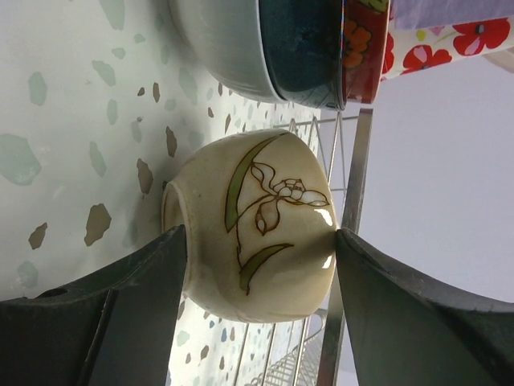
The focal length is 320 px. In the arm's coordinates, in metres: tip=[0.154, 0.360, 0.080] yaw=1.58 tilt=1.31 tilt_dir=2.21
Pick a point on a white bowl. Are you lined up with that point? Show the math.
White bowl: pixel (220, 30)
Where the gripper would land if lowered vertically: (260, 235)
Error right in the picture ≈ 0.015 m (measured parallel to the ground, though from here the point appears left of the landing spot)
Error up in the picture ≈ 0.093 m
Picture right, in the arm's axes = (cos(yaw), sin(yaw)) = (cos(1.58), sin(1.58)) = (-0.009, 1.000)
Picture up, in the arm's axes = (-sin(yaw), cos(yaw)) = (-1.000, -0.009)
Move = error right * picture right + error up * picture up = 0.015 * (-0.009, 1.000) + 0.093 * (-1.000, -0.009) = (-0.093, 0.014) m
Target = tip + move = (0.154, 0.360) + (-0.093, 0.014) = (0.061, 0.374) m
Distance to move = sqrt((-0.093)^2 + 0.014^2) = 0.094 m
Lined up (within 0.02 m)? 0.094 >= 0.02, so no
